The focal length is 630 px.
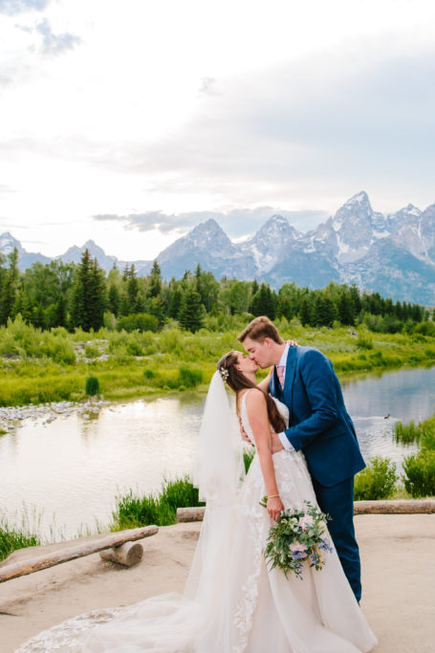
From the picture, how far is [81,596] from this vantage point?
5471mm

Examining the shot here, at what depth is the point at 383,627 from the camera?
4362 mm

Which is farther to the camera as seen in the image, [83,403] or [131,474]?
[83,403]

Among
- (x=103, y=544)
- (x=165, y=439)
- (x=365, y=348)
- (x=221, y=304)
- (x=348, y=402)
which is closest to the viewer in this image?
(x=103, y=544)

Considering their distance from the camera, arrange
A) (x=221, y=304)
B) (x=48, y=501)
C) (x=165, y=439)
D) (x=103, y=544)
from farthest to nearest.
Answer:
(x=221, y=304)
(x=165, y=439)
(x=48, y=501)
(x=103, y=544)

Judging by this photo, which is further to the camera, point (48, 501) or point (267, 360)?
point (48, 501)

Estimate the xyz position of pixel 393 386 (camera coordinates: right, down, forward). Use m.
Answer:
(8.58, 2.96, 30.26)

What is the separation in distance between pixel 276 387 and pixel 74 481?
10.7 meters

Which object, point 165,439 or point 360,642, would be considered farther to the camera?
point 165,439

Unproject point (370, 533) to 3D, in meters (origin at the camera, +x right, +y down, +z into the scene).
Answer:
(1.68, 2.27, 6.83)

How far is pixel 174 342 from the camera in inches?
1702

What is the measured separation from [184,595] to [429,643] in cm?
168

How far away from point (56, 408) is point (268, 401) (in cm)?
2164

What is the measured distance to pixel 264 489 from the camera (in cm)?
390

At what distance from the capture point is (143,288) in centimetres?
6970

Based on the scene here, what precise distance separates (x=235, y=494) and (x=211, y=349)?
38.6 metres

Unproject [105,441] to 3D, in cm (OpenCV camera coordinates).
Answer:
(-315, 326, 1807)

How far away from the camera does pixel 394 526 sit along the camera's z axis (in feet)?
23.2

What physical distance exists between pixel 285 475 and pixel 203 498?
67 centimetres

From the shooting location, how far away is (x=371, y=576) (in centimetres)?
554

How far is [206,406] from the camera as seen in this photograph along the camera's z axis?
171 inches

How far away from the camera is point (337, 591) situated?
12.2ft

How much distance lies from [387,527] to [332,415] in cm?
393
